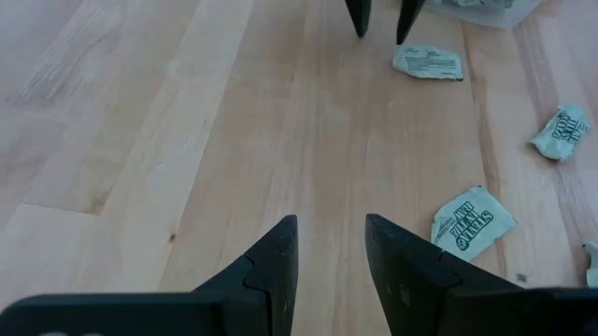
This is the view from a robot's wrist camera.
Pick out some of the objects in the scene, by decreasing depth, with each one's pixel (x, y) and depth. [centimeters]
1. white mint packet: [417, 61], 24.1 cm
2. white mint packet: [562, 134], 21.1 cm
3. white mint packet: [469, 224], 18.0 cm

